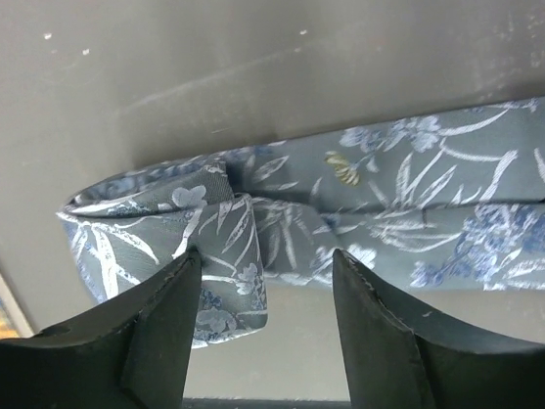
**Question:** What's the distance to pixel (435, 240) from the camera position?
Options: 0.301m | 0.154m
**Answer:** 0.154m

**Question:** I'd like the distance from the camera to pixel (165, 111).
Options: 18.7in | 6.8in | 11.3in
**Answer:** 6.8in

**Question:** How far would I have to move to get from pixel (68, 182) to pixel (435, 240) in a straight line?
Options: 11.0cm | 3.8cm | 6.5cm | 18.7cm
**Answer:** 18.7cm

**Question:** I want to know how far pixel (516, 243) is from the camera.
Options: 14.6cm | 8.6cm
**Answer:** 14.6cm

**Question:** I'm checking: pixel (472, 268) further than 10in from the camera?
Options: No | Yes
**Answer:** No

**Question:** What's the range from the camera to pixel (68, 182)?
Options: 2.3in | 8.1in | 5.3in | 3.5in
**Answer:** 8.1in

